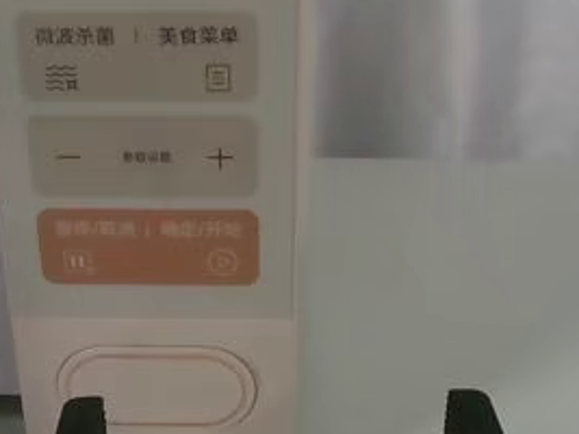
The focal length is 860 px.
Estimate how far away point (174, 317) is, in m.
0.24
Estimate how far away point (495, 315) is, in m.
0.35
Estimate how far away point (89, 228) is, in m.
0.23
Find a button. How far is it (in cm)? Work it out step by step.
Pixel: (152, 385)
Edges: (57, 387), (254, 387)
Span in pixels = 254 − 57 = 197 px
Real span ≈ 5.7 cm
Distance from the camera = focal length × real span / span in pixels = 860 × 5.7 / 197 = 24.9 cm
